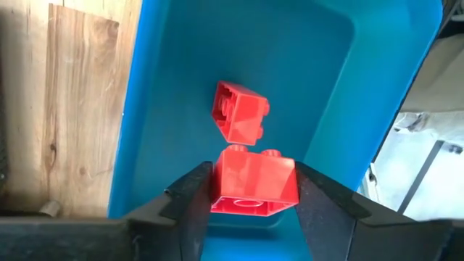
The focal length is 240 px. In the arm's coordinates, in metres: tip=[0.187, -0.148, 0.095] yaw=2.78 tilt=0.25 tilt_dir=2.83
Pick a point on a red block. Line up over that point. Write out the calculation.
Red block: pixel (253, 184)
Where the gripper would land: (255, 173)
Gap right in the image ≈ -0.006 m
Gap up in the image ≈ 0.005 m, after correcting for the viewing angle (in raw pixels, the point is below the landing spot)
Image right, in the arm's axes = (cos(yaw), sin(yaw)) = (cos(2.78), sin(2.78)) = (-0.935, 0.354)
Image up, in the arm's axes = (-sin(yaw), cos(yaw)) = (-0.354, -0.935)
Move = gap right × image right + gap up × image up = -0.006 × (-0.935, 0.354) + 0.005 × (-0.354, -0.935) = (0.004, -0.007) m
Goal = tip + move = (0.187, -0.148) + (0.004, -0.007) = (0.191, -0.155) m
Length of the move = √(0.004² + (-0.007)²) = 0.008 m
Lined up before the move (within 0.02 m)? 0.008 < 0.02, so yes
